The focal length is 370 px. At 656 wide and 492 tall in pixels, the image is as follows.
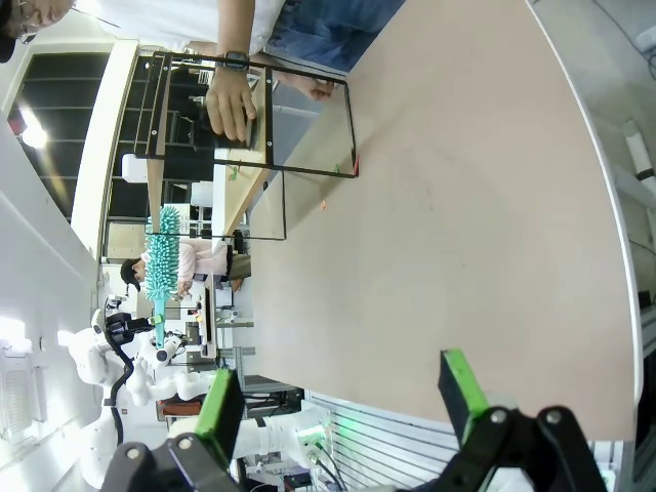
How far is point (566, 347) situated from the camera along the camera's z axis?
0.266 m

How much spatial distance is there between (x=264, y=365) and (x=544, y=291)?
101.1 cm

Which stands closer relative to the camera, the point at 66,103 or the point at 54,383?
the point at 54,383

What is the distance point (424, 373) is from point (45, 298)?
406.1 centimetres

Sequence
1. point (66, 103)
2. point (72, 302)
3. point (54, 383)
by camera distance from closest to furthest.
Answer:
point (54, 383)
point (72, 302)
point (66, 103)

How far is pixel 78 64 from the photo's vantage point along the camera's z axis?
4.516 metres

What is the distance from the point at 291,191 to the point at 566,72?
2.418ft

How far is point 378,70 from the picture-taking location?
552 mm

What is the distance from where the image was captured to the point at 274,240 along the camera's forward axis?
1.028 metres

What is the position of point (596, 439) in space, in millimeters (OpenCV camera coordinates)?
(223, 155, 222)

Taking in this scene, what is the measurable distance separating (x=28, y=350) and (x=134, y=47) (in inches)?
202.55

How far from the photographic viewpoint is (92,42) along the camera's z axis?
4.299m

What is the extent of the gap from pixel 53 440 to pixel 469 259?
4.227 m

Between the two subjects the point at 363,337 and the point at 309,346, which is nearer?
the point at 363,337

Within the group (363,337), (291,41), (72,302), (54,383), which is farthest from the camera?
(72,302)

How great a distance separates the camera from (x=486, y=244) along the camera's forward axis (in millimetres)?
360

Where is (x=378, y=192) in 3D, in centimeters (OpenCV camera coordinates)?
(7.6, -9.3, 55.3)

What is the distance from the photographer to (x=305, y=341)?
0.820m

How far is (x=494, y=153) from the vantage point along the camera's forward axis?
0.346 meters

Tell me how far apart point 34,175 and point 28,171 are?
0.588 feet

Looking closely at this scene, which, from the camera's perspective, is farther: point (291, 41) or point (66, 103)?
point (66, 103)

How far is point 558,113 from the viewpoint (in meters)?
0.271

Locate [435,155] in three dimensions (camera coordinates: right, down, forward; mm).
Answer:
(131, -121, 433)
